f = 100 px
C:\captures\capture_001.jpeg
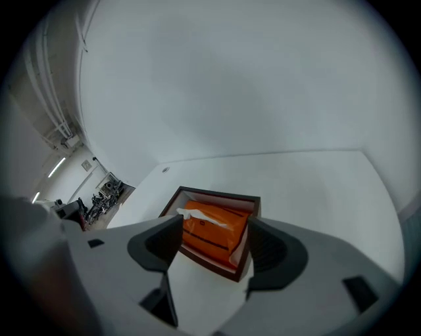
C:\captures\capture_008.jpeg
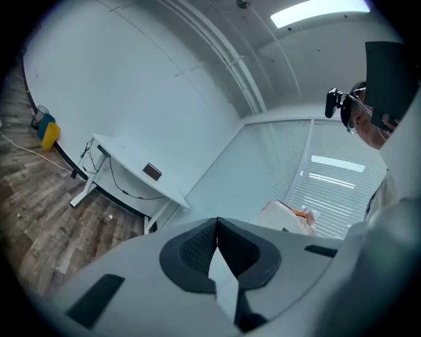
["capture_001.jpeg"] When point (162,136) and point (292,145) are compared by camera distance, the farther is point (162,136).
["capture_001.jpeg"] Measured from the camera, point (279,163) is 33.6 cm away.
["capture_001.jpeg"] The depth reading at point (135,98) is 41.5 cm.
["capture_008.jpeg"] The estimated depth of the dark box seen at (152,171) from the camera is 108.1 cm.
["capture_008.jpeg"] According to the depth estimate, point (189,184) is 185.6 cm from the camera.
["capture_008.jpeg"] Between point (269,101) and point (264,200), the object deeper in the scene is point (269,101).
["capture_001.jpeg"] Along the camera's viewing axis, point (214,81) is 27.4 cm out.
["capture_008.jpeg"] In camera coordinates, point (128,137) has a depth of 117.0 cm.
